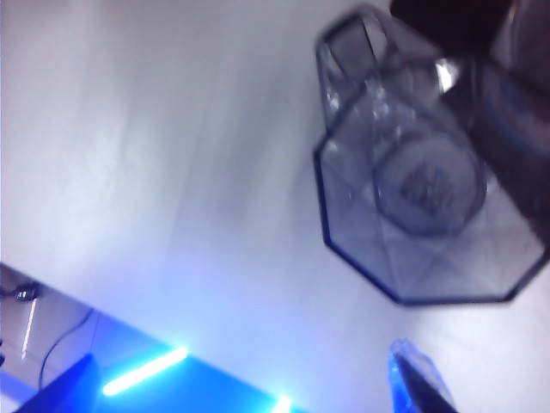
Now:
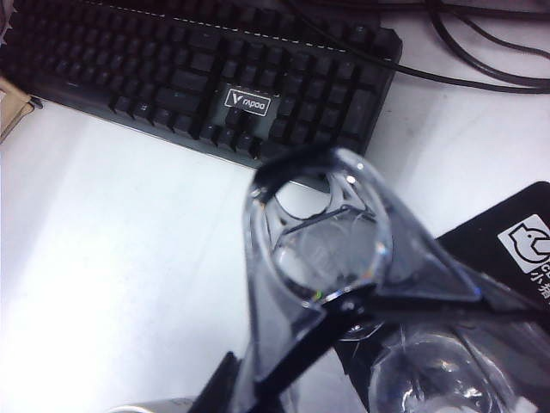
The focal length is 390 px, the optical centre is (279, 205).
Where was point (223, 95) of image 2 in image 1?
out of view
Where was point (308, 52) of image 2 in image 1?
out of view
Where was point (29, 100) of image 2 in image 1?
out of view
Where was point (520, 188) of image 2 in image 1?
out of view
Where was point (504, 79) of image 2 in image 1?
out of view
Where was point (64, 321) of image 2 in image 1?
[55, 97]
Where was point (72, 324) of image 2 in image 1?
[65, 99]
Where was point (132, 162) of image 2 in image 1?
out of view
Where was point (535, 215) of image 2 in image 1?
out of view
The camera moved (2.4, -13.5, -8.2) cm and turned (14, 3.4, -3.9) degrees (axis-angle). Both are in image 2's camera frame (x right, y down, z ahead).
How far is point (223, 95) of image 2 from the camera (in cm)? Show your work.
In image 1: out of view, so can't triangulate
Depth by eye ≈ 34.7 cm
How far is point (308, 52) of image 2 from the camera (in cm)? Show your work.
In image 1: out of view, so can't triangulate
Depth by eye ≈ 31.8 cm
